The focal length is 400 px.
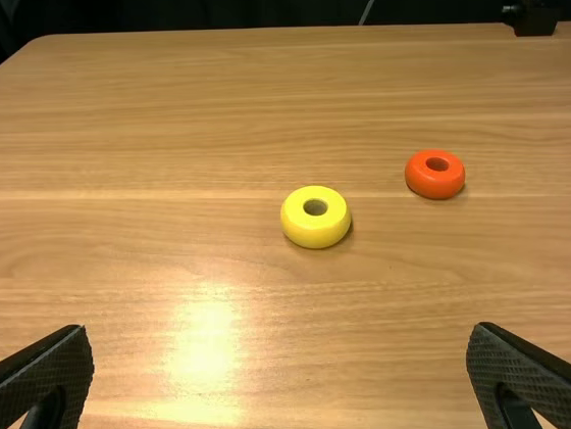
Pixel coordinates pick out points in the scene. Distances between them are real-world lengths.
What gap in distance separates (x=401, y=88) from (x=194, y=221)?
271mm

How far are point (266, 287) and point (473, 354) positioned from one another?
7.03 inches

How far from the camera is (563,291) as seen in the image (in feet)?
0.797

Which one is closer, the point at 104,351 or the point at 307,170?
the point at 104,351

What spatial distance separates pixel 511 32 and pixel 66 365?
627mm

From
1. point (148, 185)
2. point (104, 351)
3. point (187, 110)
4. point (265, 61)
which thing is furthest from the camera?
point (265, 61)

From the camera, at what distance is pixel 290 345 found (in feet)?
0.734

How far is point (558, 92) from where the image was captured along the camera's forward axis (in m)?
0.412

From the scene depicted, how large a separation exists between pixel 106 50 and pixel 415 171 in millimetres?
452

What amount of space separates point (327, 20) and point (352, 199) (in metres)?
0.518

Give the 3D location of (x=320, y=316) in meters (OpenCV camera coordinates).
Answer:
(0.021, 0.060, 0.236)

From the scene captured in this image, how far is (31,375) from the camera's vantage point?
0.065 meters

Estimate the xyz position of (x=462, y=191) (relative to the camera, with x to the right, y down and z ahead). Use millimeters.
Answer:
(136, -18, 309)

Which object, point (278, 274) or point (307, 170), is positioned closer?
point (278, 274)

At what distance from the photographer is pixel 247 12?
0.707 meters

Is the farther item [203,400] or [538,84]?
[538,84]

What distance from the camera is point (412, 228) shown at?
28.4 cm

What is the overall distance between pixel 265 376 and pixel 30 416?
158mm

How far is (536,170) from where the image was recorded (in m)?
0.325

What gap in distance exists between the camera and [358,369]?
0.213m

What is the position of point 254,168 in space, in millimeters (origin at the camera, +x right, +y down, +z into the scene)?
(-26, -39, 338)

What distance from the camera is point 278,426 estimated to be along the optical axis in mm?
194

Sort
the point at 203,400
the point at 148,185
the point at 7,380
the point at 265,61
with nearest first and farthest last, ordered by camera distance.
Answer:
the point at 7,380 → the point at 203,400 → the point at 148,185 → the point at 265,61
